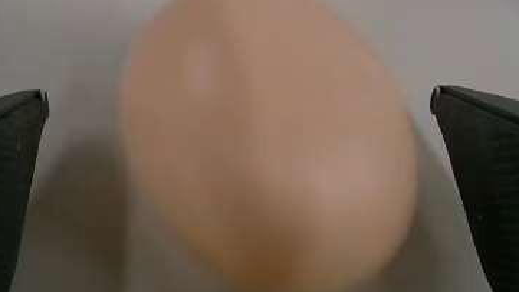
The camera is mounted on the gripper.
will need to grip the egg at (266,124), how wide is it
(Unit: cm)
5.4 cm
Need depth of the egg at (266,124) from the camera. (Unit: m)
0.078 m
